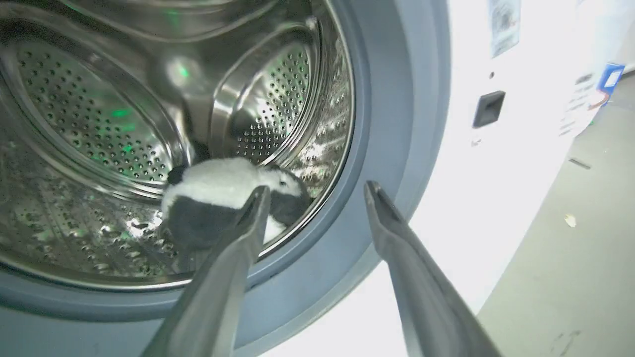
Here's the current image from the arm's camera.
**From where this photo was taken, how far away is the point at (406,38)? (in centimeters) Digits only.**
12

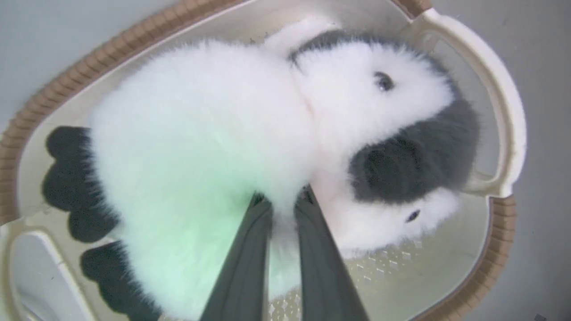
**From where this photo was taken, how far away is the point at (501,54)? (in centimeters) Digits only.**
27

